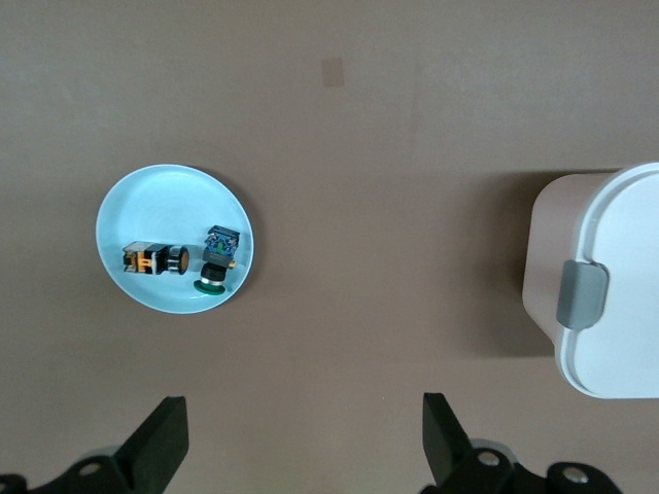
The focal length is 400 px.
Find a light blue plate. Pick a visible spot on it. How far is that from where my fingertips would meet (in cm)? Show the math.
Where the fingertips would meet: at (307, 402), depth ≈ 16.4 cm
Light blue plate: at (163, 203), depth ≈ 47.7 cm
Ahead = object depth - fingertip depth = 47.7 - 16.4 = 31.3 cm
Right of the fingertips ≈ -19.3 cm
Down from the fingertips ≈ -12.0 cm
Distance = √(ahead² + right² + down²) = √(31.3² + (-19.3)² + (-12.0)²) = 38.7 cm
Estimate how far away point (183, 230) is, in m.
0.49
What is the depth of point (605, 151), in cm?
47.4
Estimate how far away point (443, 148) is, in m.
0.47
